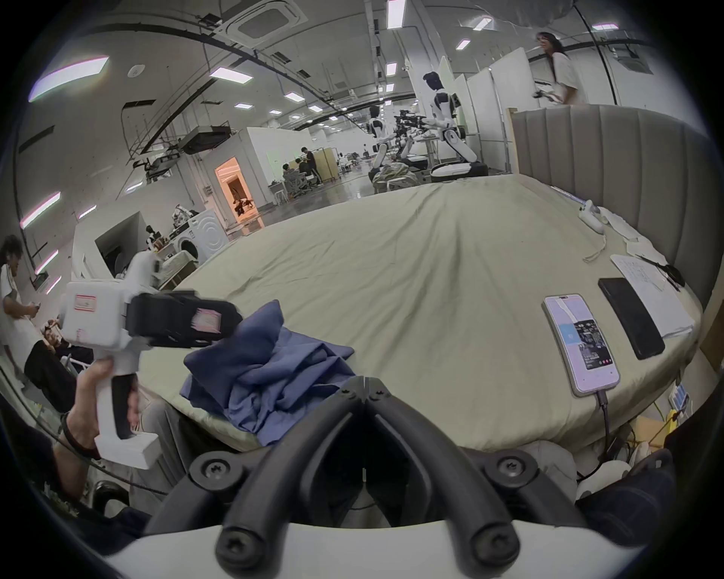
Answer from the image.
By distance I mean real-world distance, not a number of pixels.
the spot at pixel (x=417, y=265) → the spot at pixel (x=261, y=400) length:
340 millimetres.
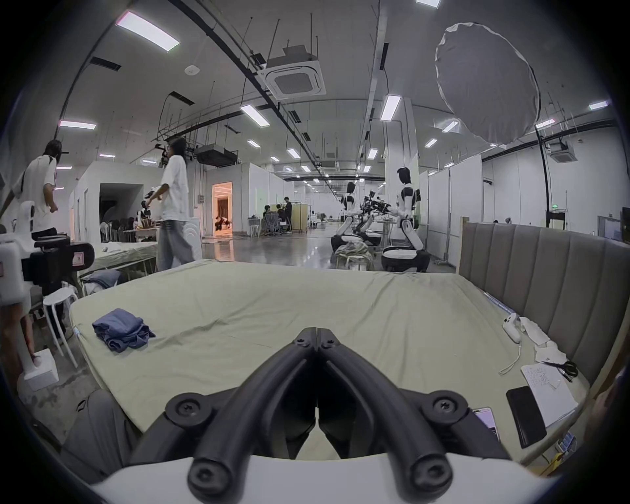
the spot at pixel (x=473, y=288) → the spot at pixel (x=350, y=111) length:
7596 millimetres.
